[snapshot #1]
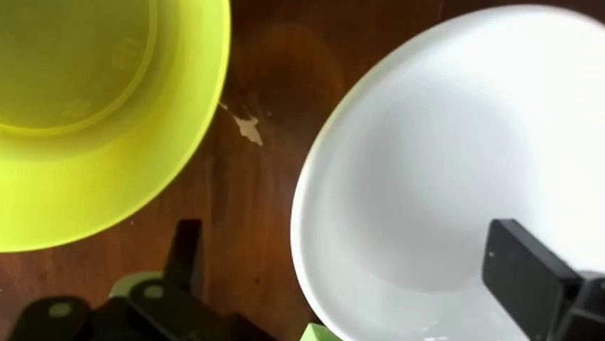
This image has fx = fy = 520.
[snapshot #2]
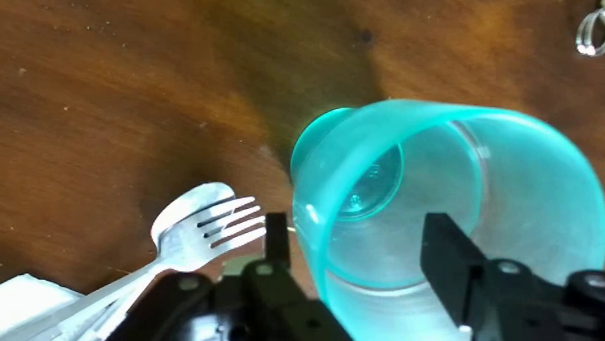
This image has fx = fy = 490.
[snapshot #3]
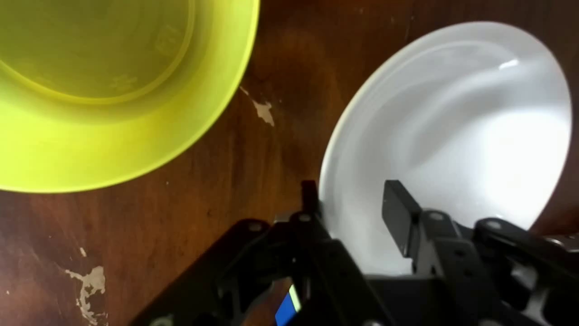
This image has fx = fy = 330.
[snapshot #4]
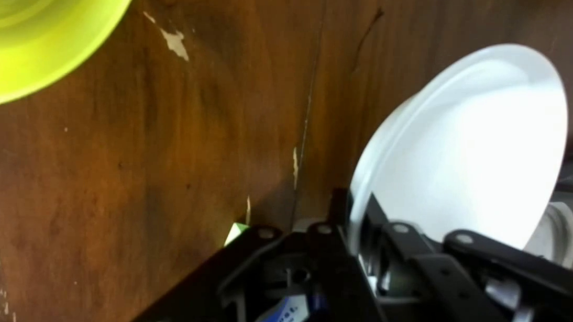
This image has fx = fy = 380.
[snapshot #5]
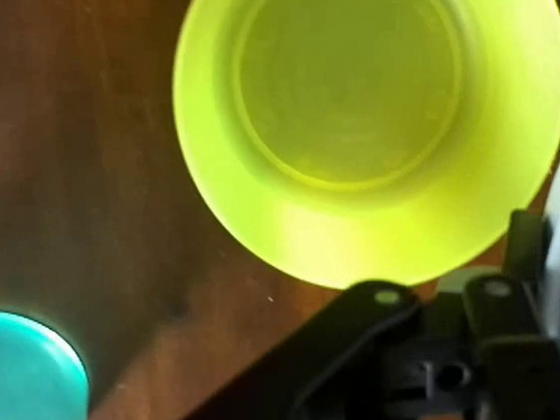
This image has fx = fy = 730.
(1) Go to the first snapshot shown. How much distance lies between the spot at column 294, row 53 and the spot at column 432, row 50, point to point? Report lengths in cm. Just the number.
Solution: 4.8
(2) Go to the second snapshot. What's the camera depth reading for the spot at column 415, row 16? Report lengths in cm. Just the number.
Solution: 26.5
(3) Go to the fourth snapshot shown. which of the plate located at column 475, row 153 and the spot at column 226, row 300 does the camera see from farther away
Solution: plate located at column 475, row 153
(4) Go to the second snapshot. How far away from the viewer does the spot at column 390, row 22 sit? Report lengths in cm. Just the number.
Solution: 26.3
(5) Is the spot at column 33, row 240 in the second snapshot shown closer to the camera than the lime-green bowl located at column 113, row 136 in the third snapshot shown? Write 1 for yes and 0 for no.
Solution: 0
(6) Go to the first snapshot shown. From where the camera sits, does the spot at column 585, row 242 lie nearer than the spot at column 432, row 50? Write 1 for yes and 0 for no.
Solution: 0
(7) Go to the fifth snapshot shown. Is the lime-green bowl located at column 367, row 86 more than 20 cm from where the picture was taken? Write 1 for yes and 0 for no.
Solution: 1
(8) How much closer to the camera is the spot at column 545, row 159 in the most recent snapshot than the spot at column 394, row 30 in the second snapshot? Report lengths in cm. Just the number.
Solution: 4.0
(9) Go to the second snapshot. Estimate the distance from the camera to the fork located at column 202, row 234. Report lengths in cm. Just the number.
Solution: 26.3
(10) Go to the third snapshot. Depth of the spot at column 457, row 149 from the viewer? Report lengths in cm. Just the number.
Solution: 17.6
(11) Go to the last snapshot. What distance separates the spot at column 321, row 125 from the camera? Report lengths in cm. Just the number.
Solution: 25.8
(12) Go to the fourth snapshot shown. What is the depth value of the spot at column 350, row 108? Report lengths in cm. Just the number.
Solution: 21.3
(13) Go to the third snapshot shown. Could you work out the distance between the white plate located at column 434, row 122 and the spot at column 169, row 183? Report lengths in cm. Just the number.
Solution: 13.5
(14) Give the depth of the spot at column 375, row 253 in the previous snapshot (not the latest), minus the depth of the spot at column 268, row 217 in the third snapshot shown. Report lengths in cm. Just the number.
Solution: -4.6
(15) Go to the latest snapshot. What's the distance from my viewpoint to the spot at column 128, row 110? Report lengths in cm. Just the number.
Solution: 24.9
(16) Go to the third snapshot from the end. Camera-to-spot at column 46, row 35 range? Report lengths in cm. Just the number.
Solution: 12.7
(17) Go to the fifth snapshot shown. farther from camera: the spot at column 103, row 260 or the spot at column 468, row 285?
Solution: spot at column 103, row 260
